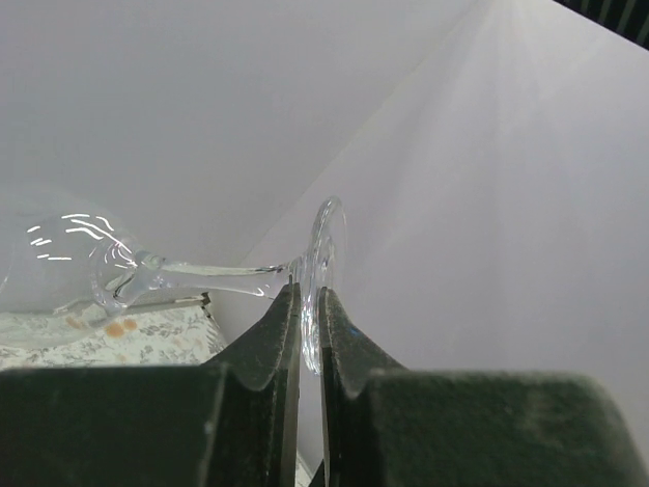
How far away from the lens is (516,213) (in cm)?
70.0

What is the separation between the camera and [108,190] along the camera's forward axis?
0.599 m

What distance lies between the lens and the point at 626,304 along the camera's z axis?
616 mm

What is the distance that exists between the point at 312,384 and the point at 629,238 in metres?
0.651

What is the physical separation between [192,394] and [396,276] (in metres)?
0.799

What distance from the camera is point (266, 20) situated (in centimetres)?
54.6

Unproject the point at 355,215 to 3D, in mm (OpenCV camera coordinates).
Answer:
(65, -60, 873)

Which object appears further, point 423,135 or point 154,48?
point 423,135

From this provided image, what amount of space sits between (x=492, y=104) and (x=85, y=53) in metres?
0.641

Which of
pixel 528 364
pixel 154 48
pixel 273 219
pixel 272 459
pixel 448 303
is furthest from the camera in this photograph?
pixel 273 219

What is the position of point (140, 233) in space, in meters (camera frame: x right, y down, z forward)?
(-0.330, -0.019, 0.718)

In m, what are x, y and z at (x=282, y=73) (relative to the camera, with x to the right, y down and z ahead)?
(-0.066, -0.266, 0.635)

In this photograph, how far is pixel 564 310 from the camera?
2.152ft

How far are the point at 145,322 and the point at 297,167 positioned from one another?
46.0 cm

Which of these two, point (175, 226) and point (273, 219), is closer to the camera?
point (175, 226)

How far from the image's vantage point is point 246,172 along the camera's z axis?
2.542ft

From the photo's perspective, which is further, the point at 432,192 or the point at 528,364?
the point at 432,192

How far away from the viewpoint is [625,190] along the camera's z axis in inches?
24.40

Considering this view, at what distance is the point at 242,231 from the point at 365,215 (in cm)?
28.6

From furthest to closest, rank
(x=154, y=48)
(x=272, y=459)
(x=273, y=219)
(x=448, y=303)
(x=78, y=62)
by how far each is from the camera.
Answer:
(x=273, y=219) → (x=448, y=303) → (x=154, y=48) → (x=78, y=62) → (x=272, y=459)

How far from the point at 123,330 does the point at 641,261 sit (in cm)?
90.2

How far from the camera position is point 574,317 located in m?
0.649

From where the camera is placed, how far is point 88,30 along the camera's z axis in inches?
16.51
